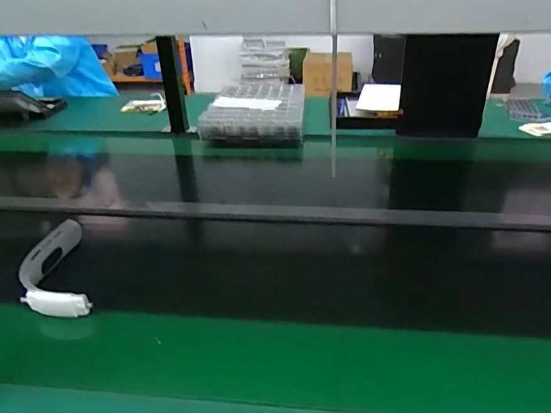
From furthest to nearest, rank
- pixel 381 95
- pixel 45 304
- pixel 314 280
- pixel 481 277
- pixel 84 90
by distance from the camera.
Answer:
pixel 84 90 → pixel 314 280 → pixel 381 95 → pixel 481 277 → pixel 45 304

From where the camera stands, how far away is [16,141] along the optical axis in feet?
4.936

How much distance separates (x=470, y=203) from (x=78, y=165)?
1.649 metres

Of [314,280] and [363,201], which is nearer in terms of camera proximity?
[363,201]

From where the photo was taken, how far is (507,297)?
823mm

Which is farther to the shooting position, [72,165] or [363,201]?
[72,165]

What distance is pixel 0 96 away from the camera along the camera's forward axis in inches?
54.94

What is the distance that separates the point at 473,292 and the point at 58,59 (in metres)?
1.575

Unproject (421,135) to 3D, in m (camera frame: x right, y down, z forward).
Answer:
(0.431, -0.210, 1.241)

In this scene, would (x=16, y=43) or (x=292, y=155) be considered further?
(x=16, y=43)

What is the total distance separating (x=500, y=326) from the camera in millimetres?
831

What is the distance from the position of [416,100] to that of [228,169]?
23.33 inches

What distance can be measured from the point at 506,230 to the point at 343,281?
789 mm

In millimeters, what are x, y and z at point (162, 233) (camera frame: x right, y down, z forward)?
(-582, 141, 2190)

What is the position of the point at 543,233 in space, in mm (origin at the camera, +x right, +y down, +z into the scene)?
(496, 50, 773)

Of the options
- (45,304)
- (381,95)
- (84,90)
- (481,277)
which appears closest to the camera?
(45,304)

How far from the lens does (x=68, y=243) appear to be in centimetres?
77.0

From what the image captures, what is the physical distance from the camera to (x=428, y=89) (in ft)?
3.851

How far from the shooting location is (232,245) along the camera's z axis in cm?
152.5

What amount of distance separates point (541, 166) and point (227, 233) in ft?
3.491

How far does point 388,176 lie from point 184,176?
0.649m

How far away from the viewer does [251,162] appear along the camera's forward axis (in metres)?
1.298

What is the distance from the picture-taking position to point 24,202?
1451mm
